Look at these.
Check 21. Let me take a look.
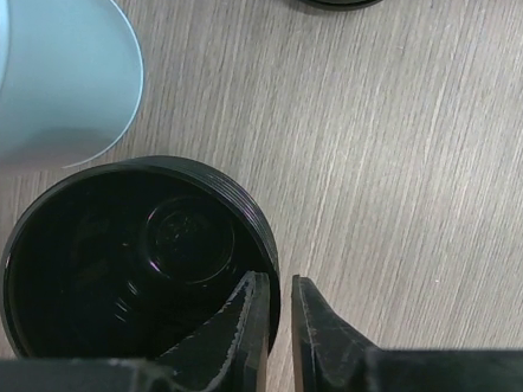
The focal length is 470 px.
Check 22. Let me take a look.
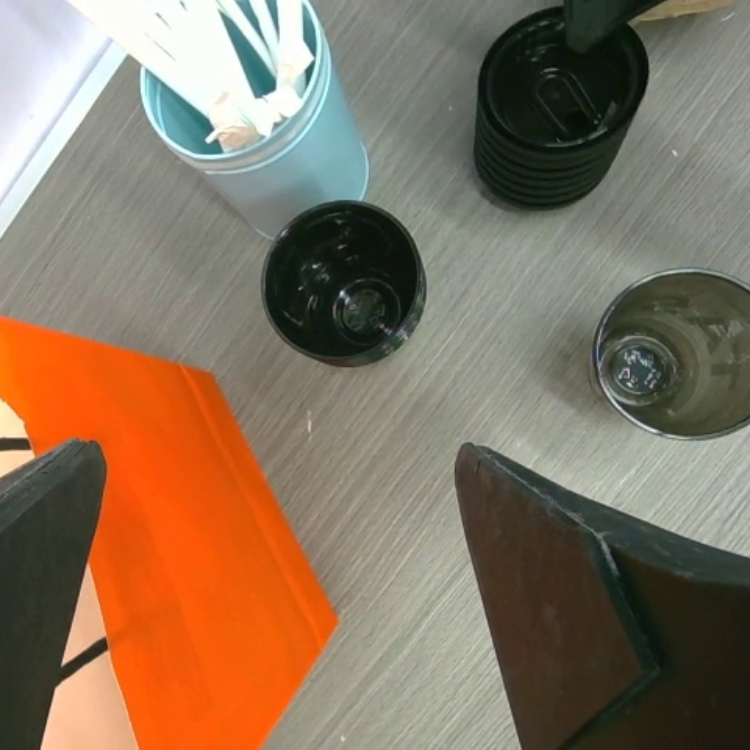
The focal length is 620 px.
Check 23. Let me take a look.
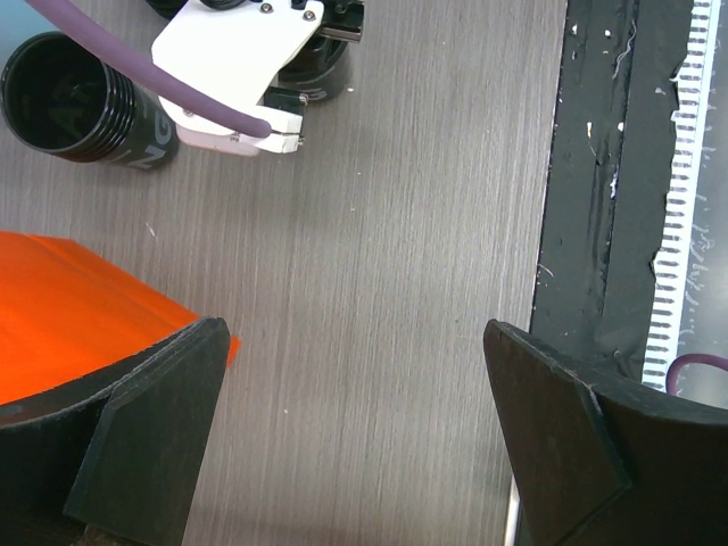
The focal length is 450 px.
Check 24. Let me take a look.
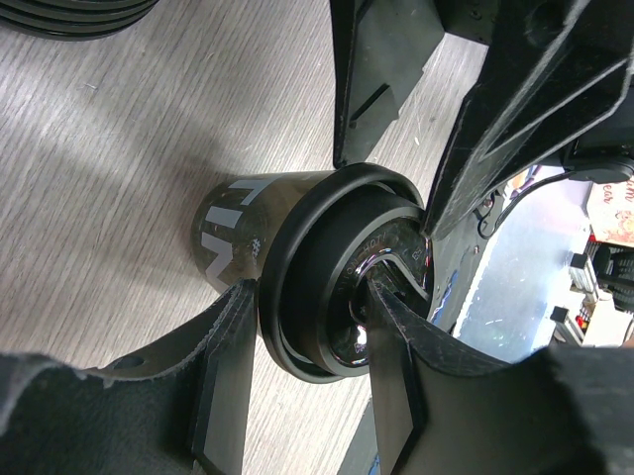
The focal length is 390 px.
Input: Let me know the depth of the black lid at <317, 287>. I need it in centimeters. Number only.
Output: 12.4
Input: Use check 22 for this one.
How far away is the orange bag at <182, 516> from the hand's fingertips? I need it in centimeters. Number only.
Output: 15.9
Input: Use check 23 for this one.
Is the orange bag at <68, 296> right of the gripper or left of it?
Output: left
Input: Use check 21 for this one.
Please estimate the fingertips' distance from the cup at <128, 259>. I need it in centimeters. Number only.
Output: 9.1
